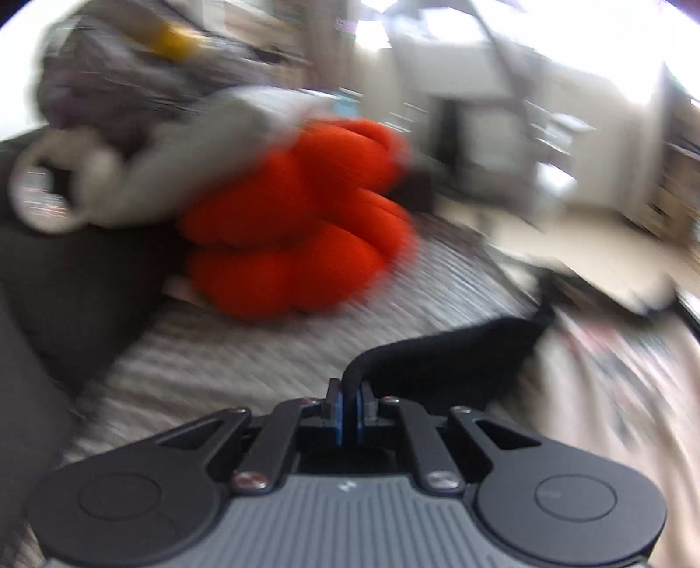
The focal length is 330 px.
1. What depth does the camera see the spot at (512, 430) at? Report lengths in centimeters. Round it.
~8 centimeters.
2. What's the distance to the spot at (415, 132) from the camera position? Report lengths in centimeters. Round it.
~84 centimeters.
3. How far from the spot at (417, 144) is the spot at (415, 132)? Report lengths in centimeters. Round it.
~4 centimeters.
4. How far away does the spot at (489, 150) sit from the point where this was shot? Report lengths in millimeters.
~716 millimeters.
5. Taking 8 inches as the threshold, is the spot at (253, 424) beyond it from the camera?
Nope.
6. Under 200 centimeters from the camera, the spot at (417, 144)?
Yep.
